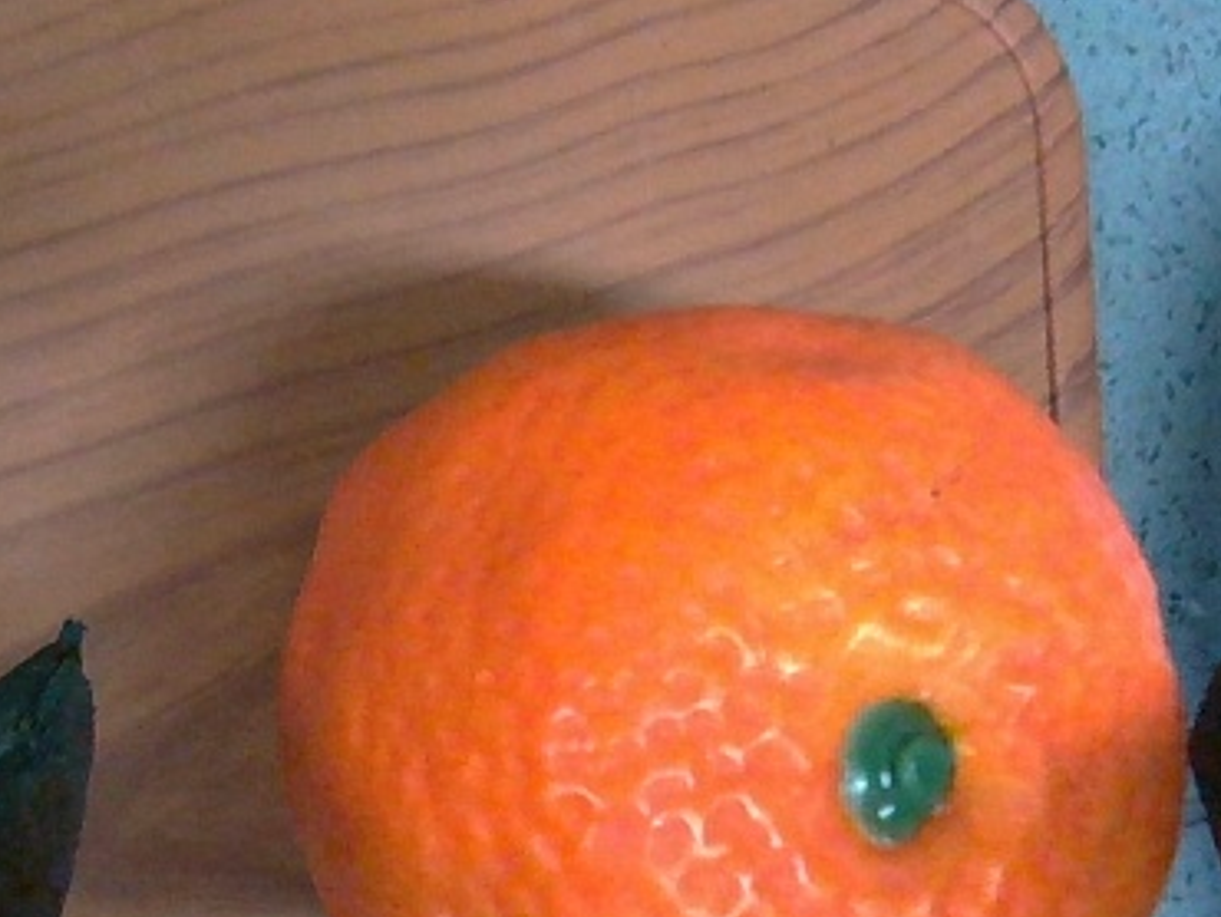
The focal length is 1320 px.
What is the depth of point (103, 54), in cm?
14.3
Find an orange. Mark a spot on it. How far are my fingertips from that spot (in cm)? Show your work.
Where the fingertips would meet: pixel (640, 697), depth ≈ 10.2 cm
Orange: pixel (688, 562), depth ≈ 8.5 cm
Forward = object depth - fingertip depth = 8.5 - 10.2 = -1.7 cm
Right of the fingertips ≈ 0.1 cm
Down from the fingertips ≈ -1.2 cm
Distance = sqrt(forward^2 + right^2 + down^2) = sqrt((-1.7)^2 + 0.1^2 + (-1.2)^2) = 2.1 cm
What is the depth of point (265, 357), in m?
0.146
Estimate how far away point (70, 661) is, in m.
0.098
